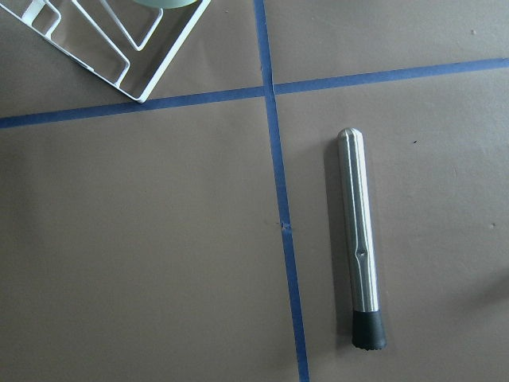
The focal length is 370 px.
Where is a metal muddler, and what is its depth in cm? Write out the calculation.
Location: (368, 333)
Opposite edges: (354, 129), (369, 349)
Apparent span = √((369 − 354)² + (349 − 129)²) = 221 px
Real span ≈ 20.7 cm
Distance from the camera = focal length × real span ÷ apparent span = 370 × 20.7 ÷ 221 = 34.7 cm
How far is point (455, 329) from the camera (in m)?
0.37
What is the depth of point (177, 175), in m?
0.36
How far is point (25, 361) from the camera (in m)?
0.36
